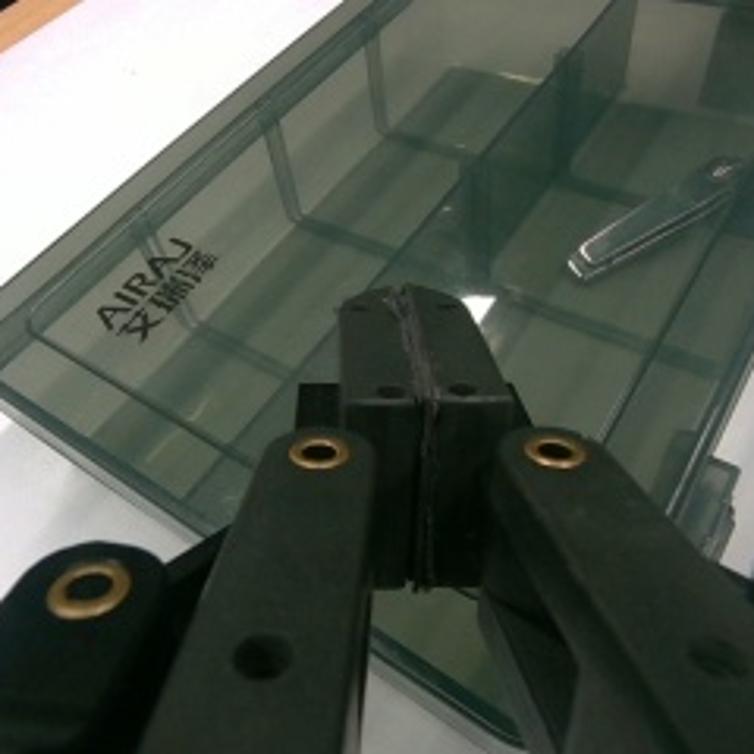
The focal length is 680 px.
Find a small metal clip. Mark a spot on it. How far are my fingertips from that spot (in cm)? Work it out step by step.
Where the fingertips would meet: pixel (412, 389), depth ~ 11.2 cm
Small metal clip: pixel (651, 221), depth ~ 18.5 cm
Ahead = object depth - fingertip depth = 18.5 - 11.2 = 7.3 cm
Right of the fingertips ~ 7.2 cm
Down from the fingertips ~ -4.4 cm
Distance = sqrt(ahead**2 + right**2 + down**2) = sqrt(7.3**2 + 7.2**2 + (-4.4)**2) = 11.2 cm
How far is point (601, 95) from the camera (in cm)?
20.5
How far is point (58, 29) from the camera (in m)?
0.331
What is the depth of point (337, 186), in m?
0.218
